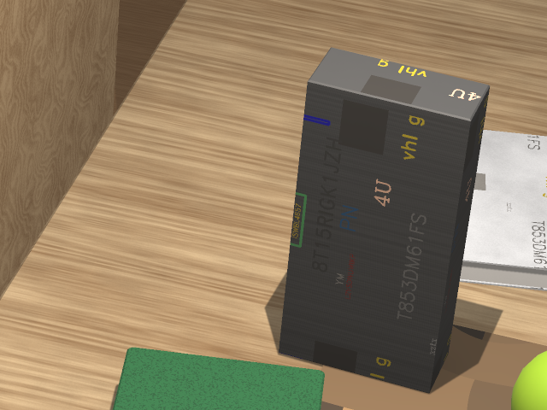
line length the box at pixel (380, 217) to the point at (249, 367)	0.3 ft
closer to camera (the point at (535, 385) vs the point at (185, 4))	The point at (535, 385)
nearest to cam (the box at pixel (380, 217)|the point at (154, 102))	The box at pixel (380, 217)
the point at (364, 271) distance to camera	4.1 ft
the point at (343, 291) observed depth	4.1 ft
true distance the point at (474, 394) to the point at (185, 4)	1.5 ft
